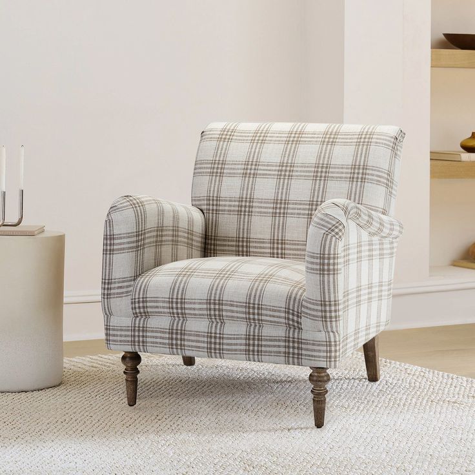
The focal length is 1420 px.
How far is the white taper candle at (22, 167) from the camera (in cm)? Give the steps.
Edges: (22, 145), (21, 189)
Actual size ~ 13.1 cm
Size in pixels = sqrt((22 - 21)**2 + (189 - 145)**2) = 44 px
Distance from the camera = focal length * actual size / size in pixels = 1420 * 13.1 / 44 = 422.8 cm
